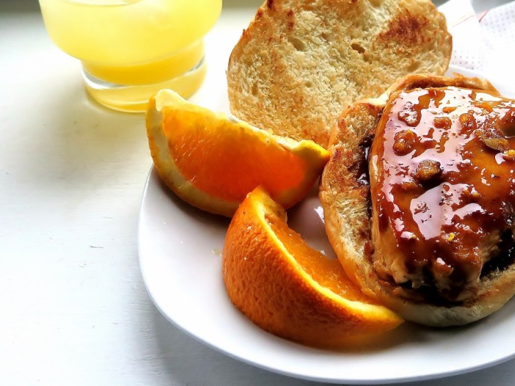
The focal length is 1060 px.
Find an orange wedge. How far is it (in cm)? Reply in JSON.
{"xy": [225, 156], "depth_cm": 43.9}
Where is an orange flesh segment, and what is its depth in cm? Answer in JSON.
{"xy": [227, 156], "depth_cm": 43.9}
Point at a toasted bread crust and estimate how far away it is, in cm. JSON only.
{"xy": [357, 217], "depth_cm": 42.8}
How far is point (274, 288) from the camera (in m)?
0.393
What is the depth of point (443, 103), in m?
0.444
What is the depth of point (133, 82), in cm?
51.2
